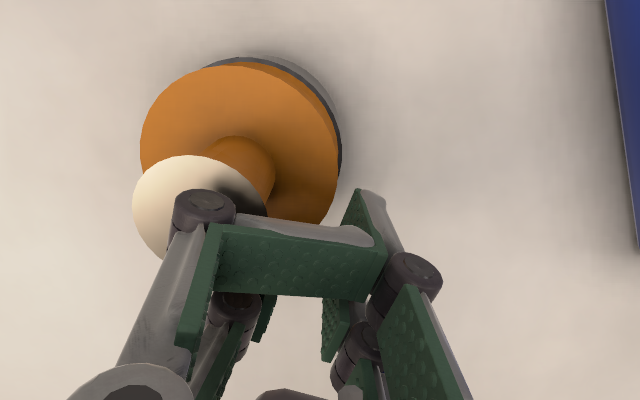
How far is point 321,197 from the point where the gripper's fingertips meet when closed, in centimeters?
2.7

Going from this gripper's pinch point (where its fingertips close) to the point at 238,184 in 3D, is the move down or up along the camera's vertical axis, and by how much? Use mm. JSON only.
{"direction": "up", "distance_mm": 25}

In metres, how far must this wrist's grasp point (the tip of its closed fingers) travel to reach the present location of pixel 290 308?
0.133

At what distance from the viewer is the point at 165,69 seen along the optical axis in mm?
185

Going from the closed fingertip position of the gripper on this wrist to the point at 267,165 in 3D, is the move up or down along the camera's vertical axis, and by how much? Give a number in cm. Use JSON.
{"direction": "up", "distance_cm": 3.5}

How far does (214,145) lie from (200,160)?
3.3 centimetres

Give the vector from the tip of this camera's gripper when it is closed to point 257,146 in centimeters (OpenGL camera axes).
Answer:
(-2.4, 4.2, -0.4)

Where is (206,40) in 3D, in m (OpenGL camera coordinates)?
(-0.059, 0.083, -0.178)

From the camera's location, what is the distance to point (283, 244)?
9.0 cm

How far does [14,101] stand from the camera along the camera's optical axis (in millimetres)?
197

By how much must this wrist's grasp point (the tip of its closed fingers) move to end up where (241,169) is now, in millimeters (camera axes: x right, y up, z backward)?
(-25, 31, 20)

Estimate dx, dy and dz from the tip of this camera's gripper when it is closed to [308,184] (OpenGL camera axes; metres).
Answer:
(-0.004, 0.027, -0.014)

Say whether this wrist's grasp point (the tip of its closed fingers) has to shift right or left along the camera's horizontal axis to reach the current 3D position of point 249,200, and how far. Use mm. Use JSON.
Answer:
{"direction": "left", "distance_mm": 20}

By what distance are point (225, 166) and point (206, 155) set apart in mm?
22

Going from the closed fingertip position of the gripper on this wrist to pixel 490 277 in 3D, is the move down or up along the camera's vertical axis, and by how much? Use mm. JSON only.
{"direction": "down", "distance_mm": 32}

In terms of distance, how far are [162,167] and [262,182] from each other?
35mm

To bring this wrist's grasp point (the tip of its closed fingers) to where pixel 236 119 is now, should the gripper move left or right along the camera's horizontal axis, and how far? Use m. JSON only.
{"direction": "left", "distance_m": 0.033}

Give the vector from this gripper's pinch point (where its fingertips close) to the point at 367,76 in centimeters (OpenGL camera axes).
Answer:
(2.6, 8.6, -4.7)

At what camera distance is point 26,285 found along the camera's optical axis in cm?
25.5

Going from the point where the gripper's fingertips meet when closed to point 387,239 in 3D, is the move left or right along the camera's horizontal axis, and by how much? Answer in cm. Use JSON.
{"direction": "right", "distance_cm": 2.2}
